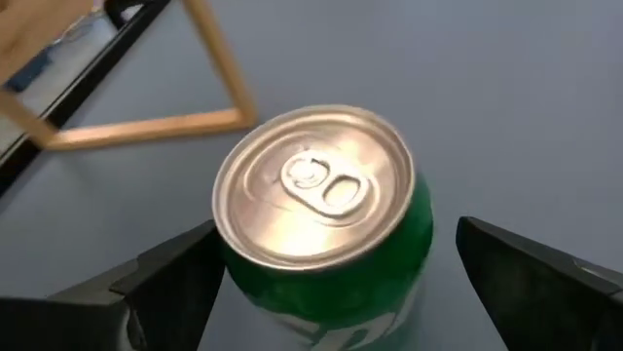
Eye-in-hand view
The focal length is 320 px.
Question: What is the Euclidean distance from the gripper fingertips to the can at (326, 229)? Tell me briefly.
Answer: The can at (326, 229) is located 3.3 cm from the end effector's fingertips.

